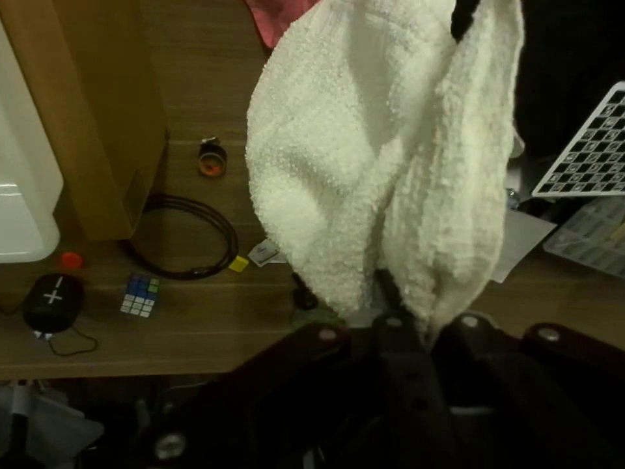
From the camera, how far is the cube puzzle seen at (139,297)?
Around 955 millimeters.

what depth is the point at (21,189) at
Around 398 millimeters.

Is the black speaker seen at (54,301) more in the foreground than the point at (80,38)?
No.

